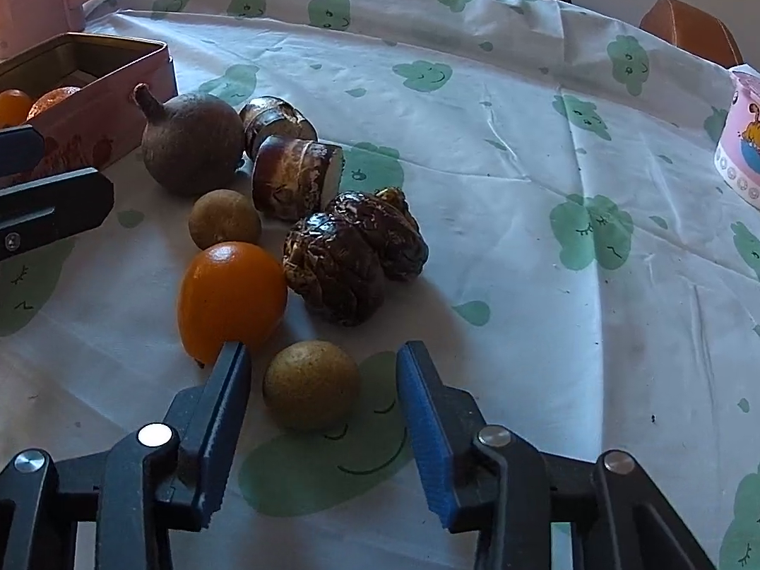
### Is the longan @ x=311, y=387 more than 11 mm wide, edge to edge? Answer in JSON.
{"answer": true}

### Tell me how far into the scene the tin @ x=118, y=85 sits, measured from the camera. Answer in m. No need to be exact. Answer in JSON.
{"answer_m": 0.20}

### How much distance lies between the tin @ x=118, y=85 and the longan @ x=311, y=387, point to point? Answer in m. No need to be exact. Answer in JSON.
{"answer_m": 0.19}

